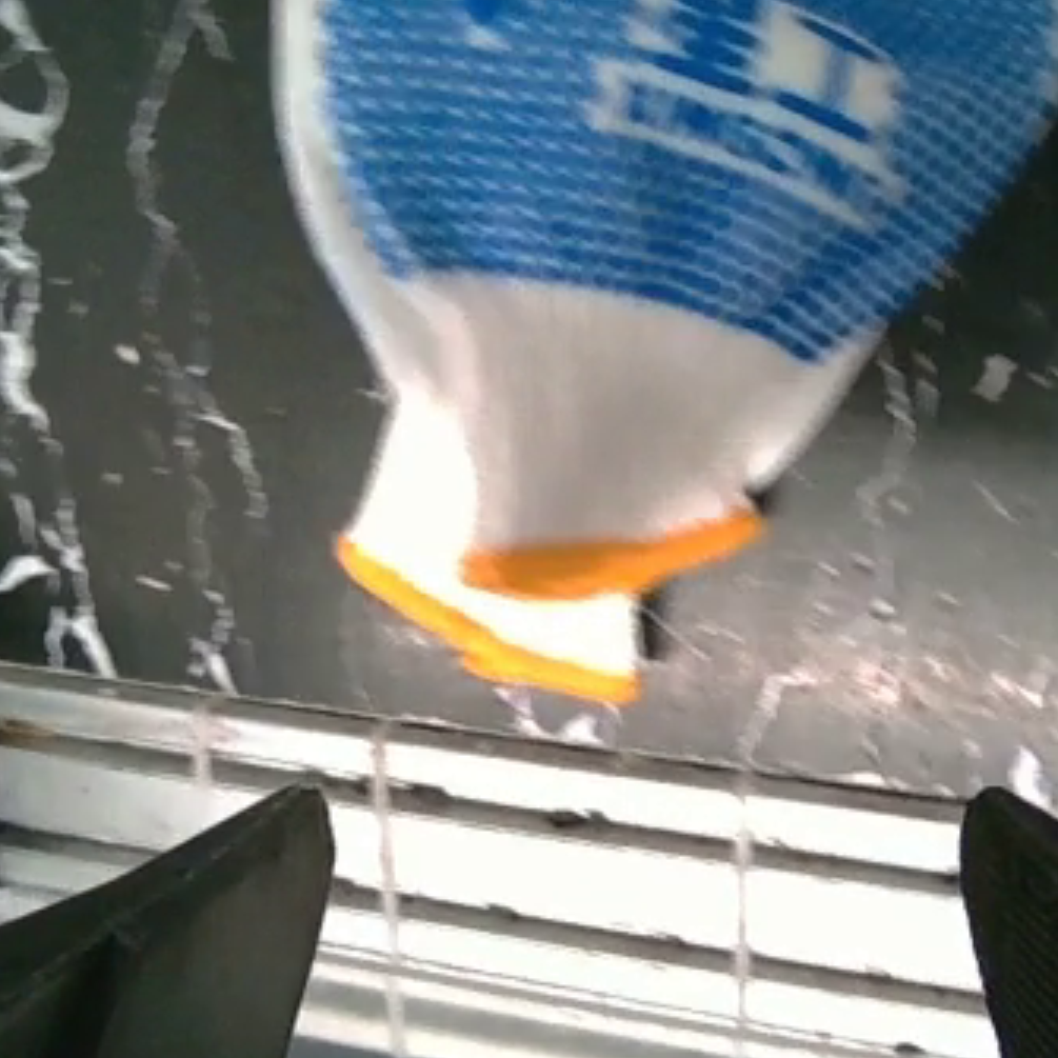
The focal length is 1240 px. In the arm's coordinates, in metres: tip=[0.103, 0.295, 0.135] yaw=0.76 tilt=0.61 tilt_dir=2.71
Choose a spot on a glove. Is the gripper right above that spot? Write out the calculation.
Glove: pixel (661, 137)
Going straight down, the gripper lands at: (801, 583)
Offset right in the image ≈ -0.019 m
Offset up in the image ≈ 0.084 m
Image right, in the arm's axes = (cos(yaw), sin(yaw)) = (cos(0.76), sin(0.76)) = (0.725, 0.689)
Image up, in the arm's axes = (-sin(yaw), cos(yaw)) = (-0.689, 0.725)
Move = offset right × image right + offset up × image up = -0.019 × (0.725, 0.689) + 0.084 × (-0.689, 0.725) = (-0.072, 0.048) m
New position = tip + move = (0.103, 0.295) + (-0.072, 0.048) = (0.031, 0.343) m
Length of the move = √((-0.072)² + 0.048²) = 0.087 m
Lined up (within 0.02 m)? 0.087 ≥ 0.02, so no
